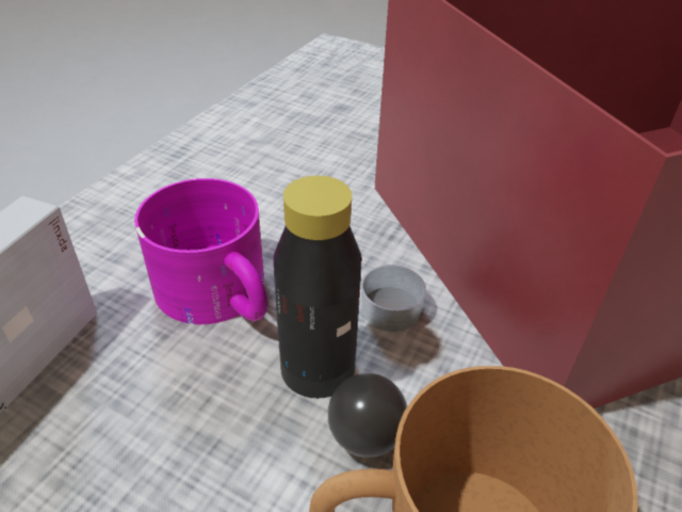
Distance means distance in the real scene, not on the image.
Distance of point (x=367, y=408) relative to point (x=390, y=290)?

0.12 meters

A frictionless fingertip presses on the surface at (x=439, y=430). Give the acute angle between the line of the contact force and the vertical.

84°

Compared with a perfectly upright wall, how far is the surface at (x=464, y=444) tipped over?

8°

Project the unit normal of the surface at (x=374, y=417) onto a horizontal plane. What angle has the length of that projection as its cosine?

52°

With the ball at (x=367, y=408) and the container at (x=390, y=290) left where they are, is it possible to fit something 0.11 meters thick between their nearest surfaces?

No

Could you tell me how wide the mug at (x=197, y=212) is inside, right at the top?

0.07 meters

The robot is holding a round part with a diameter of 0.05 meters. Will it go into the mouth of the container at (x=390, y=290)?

No

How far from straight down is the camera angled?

48°

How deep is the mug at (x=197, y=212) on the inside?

0.05 meters

